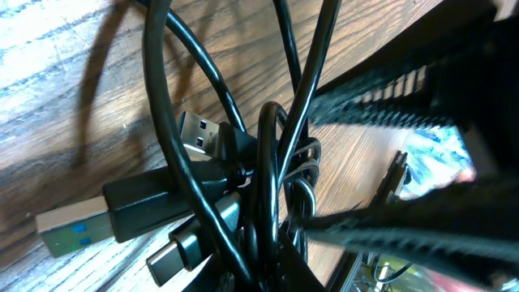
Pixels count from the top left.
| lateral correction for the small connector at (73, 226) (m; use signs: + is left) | 0.04 |
